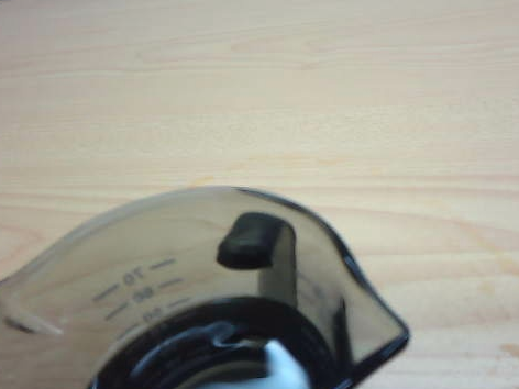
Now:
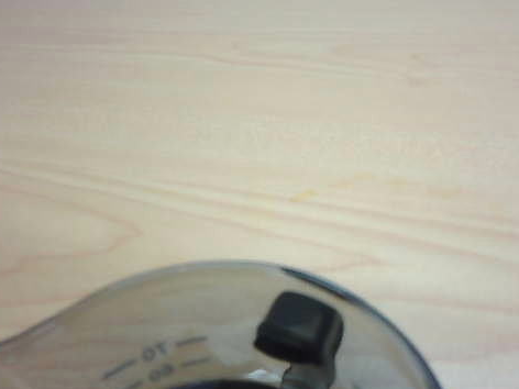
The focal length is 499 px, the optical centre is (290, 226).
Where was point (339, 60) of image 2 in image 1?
[238, 56]
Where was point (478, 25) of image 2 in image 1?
[368, 10]
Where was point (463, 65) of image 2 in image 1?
[352, 46]
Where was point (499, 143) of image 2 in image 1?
[382, 110]
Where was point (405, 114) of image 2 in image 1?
[297, 97]
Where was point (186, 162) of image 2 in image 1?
[88, 166]
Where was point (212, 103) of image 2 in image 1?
[115, 110]
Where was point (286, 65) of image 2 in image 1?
[188, 66]
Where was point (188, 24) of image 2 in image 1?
[93, 41]
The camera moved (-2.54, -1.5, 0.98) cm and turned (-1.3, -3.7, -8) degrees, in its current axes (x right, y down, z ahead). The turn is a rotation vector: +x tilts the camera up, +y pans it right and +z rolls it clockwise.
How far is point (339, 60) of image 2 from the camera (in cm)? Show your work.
Same point in image 1: (238, 56)
Lens distortion: small
Without the rotation = (238, 56) rotated by (1.3, 3.7, 8) degrees = (295, 40)
Shift in x = 295 - 339 = -44 px
Pixels from centre = 295 - 290 = 5 px
Depth = (focal length × move right - pixels from centre × move ahead) / shift = (499 × (-2.54) - 5 × 0.98) / (-44) = (-1267.46 - 4.9) / (-44) = -1272.36 / (-44) = 28.9 cm
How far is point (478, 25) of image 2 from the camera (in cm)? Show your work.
Same point in image 1: (368, 10)
Lens distortion: small
Without the rotation = (368, 10) rotated by (1.3, 3.7, 8) degrees = (433, 9)
Shift in x = 433 - 478 = -45 px
Pixels from centre = 433 - 290 = 143 px
Depth = (focal length × move right - pixels from centre × move ahead) / shift = (499 × (-2.54) - 143 × 0.98) / (-45) = (-1267.46 - 140.14) / (-45) = -1407.6 / (-45) = 31.3 cm
